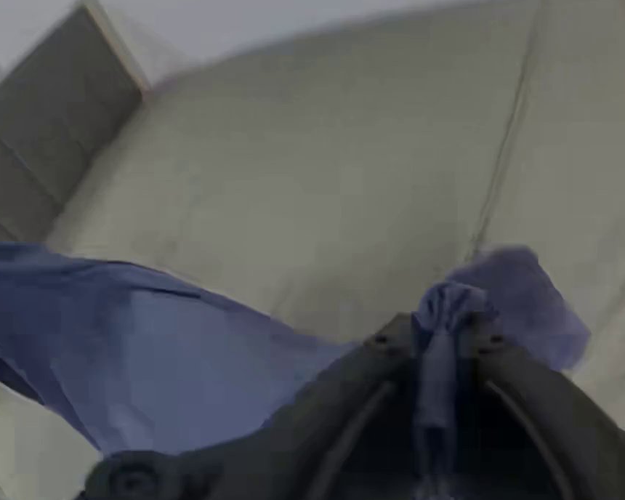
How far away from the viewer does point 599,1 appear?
0.537 meters

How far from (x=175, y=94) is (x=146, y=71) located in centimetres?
27.6

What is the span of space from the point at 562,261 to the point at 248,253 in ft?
1.341

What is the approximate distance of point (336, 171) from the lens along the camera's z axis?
0.599m

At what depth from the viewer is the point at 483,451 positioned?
0.078 meters

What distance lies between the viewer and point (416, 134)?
0.565 m

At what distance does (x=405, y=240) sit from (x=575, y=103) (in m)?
0.307

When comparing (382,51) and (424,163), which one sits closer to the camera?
(424,163)

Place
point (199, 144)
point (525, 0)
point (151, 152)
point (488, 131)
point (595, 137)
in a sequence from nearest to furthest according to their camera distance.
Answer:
point (595, 137), point (488, 131), point (525, 0), point (199, 144), point (151, 152)

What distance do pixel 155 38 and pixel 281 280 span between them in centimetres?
99.6

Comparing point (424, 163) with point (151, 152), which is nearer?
point (424, 163)

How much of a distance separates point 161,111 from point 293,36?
0.418 metres

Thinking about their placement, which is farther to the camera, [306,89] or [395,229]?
[306,89]

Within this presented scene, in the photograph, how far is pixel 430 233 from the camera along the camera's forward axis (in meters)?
0.468

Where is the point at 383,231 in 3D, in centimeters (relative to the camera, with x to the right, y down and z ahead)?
(8.6, -2.2, 50.3)

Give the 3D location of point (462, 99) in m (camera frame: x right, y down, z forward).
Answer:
(0.222, -0.225, 0.561)

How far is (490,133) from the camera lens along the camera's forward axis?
0.502 metres

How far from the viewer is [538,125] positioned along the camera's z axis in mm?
467

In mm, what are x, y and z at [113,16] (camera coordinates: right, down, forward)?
(-680, -666, 1096)

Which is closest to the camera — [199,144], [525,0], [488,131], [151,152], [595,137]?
[595,137]

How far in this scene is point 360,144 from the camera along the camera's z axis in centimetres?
60.9

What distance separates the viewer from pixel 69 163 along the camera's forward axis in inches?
41.60

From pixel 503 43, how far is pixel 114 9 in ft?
3.757
